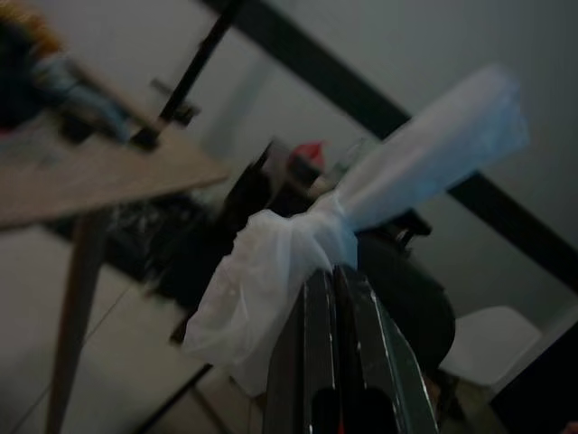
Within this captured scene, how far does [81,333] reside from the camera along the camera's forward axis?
0.635 m

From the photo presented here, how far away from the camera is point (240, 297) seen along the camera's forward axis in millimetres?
112

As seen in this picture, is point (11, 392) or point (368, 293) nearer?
point (368, 293)

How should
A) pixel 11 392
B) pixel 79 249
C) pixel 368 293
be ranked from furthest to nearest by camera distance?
1. pixel 11 392
2. pixel 79 249
3. pixel 368 293

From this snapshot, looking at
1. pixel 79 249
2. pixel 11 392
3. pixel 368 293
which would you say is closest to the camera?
pixel 368 293

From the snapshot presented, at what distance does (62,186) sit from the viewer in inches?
13.06

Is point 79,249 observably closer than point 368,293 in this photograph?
No

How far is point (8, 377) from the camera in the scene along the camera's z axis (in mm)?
844

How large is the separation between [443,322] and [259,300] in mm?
916

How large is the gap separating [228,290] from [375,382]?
6.2 centimetres

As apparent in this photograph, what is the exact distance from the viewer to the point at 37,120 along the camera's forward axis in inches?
15.25

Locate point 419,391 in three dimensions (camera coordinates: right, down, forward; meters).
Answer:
(0.024, 0.033, 0.068)

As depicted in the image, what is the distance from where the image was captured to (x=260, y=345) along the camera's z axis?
4.28 inches

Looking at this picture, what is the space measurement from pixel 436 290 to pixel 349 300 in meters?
0.907

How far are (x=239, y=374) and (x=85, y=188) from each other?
12.18 inches

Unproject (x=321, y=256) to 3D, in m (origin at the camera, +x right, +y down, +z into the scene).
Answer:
(0.009, 0.012, 0.112)

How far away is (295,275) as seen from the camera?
10.7 cm

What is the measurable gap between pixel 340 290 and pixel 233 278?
0.040 metres

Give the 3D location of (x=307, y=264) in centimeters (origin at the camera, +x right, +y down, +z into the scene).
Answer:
(0.4, 1.4, 10.5)

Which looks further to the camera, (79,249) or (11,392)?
(11,392)

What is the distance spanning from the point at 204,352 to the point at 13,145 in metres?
0.334

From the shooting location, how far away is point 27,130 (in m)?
0.364

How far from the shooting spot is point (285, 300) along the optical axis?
0.107 metres
